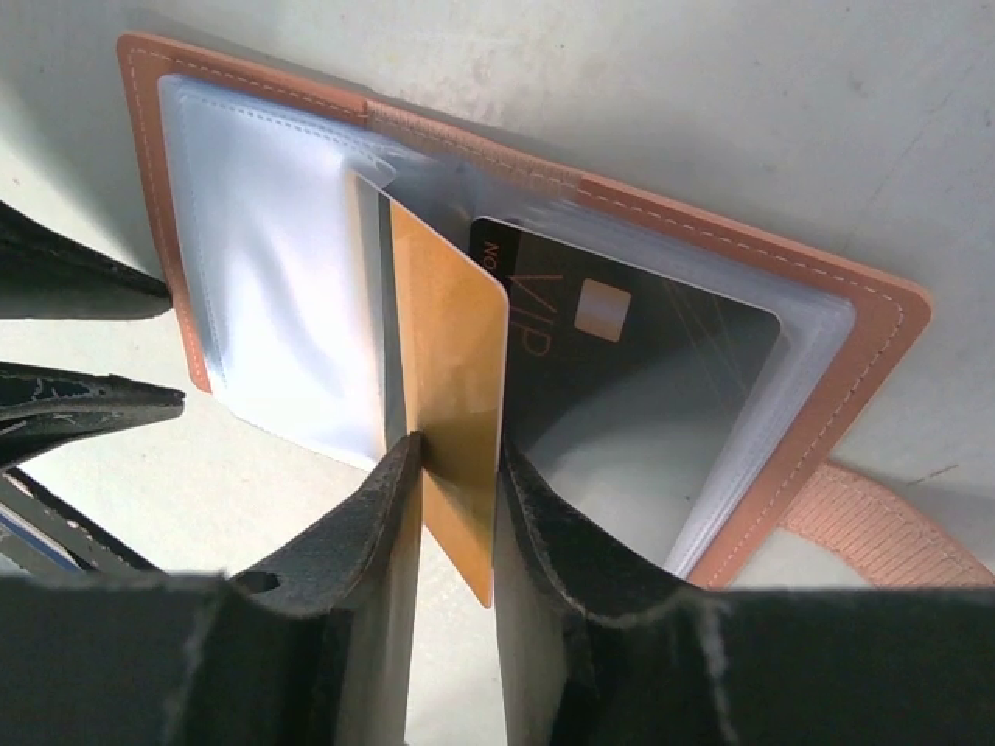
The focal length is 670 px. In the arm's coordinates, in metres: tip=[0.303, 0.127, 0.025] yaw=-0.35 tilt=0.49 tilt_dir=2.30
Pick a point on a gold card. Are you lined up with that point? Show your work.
Gold card: pixel (443, 358)
Where the gripper would land: (455, 449)
Offset right in the picture ≈ -0.001 m
Offset up in the picture ≈ 0.027 m
Picture right, in the arm's axes = (cos(yaw), sin(yaw)) = (cos(-0.35), sin(-0.35)) = (0.939, -0.343)
Picture up, in the arm's axes = (-sin(yaw), cos(yaw)) = (0.343, 0.939)
Move = offset right × picture right + offset up × picture up = -0.001 × (0.939, -0.343) + 0.027 × (0.343, 0.939) = (0.008, 0.026) m
Goal = tip + move = (0.303, 0.127) + (0.008, 0.026) = (0.311, 0.153) m
Distance to move = √(0.008² + 0.026²) = 0.027 m
Lined up (within 0.02 m)? 0.027 ≥ 0.02, so no
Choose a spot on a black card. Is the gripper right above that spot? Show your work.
Black card: pixel (638, 334)
Where the gripper would land: (455, 449)
Offset right in the picture ≈ 0.033 m
Offset up in the picture ≈ 0.039 m
Picture right, in the arm's axes = (cos(yaw), sin(yaw)) = (cos(-0.35), sin(-0.35)) = (0.939, -0.343)
Picture up, in the arm's axes = (-sin(yaw), cos(yaw)) = (0.343, 0.939)
Move = offset right × picture right + offset up × picture up = 0.033 × (0.939, -0.343) + 0.039 × (0.343, 0.939) = (0.044, 0.025) m
Goal = tip + move = (0.303, 0.127) + (0.044, 0.025) = (0.347, 0.152) m
Distance to move = √(0.044² + 0.025²) = 0.051 m
Lined up (within 0.02 m)? 0.051 ≥ 0.02, so no
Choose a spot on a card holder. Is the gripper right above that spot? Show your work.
Card holder: pixel (747, 249)
Where the gripper would land: (455, 449)
Offset right in the picture ≈ 0.046 m
Offset up in the picture ≈ 0.054 m
Picture right, in the arm's axes = (cos(yaw), sin(yaw)) = (cos(-0.35), sin(-0.35)) = (0.939, -0.343)
Picture up, in the arm's axes = (-sin(yaw), cos(yaw)) = (0.343, 0.939)
Move = offset right × picture right + offset up × picture up = 0.046 × (0.939, -0.343) + 0.054 × (0.343, 0.939) = (0.062, 0.035) m
Goal = tip + move = (0.303, 0.127) + (0.062, 0.035) = (0.365, 0.162) m
Distance to move = √(0.062² + 0.035²) = 0.071 m
Lined up (within 0.02 m)? 0.071 ≥ 0.02, so no
